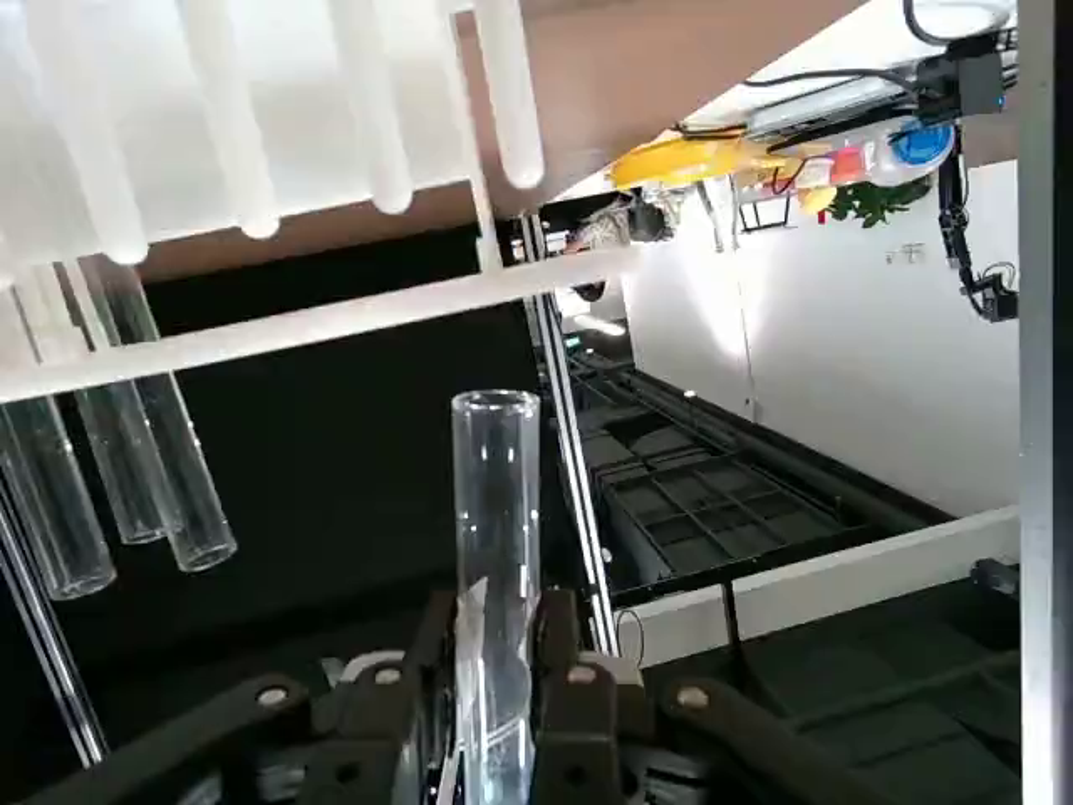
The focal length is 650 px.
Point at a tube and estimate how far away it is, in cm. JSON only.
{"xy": [497, 423], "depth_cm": 13.6}
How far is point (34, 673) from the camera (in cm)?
131.4
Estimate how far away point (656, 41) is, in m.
0.310
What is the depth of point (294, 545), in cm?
139.9
